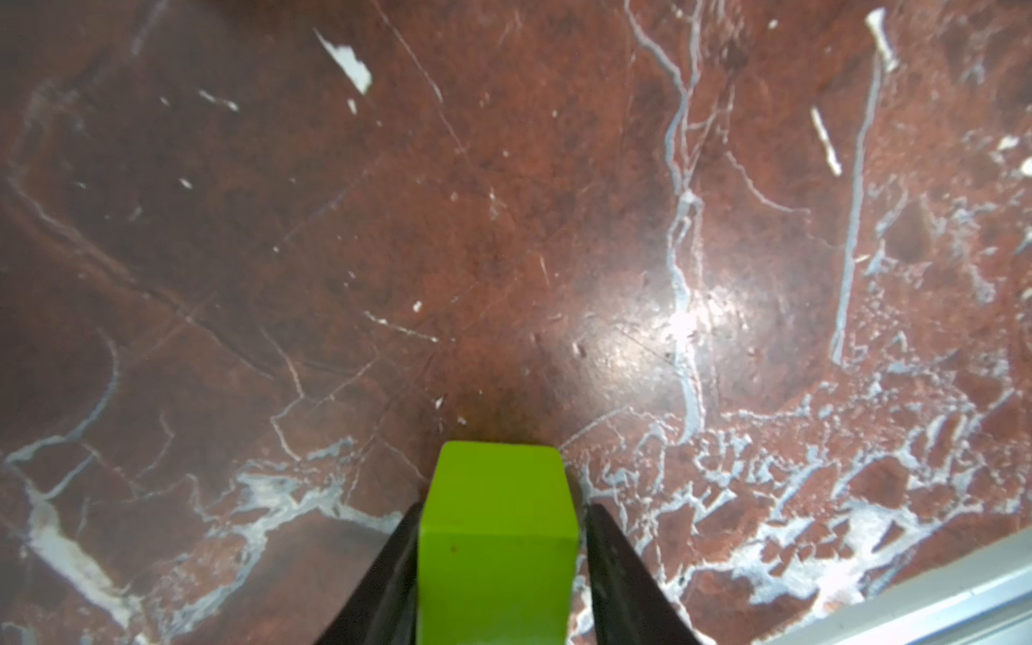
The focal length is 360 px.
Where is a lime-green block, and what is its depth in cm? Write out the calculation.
Position in the image: (496, 565)
Edge pixels: (418, 543), (578, 543)
Apparent size = 578 - 418 = 160 px
True size ≈ 2.9 cm
Distance from the camera = focal length * true size / apparent size = 360 * 2.9 / 160 = 6.5 cm
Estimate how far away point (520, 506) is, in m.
0.072
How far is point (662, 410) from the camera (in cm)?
9.4
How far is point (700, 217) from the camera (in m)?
0.085
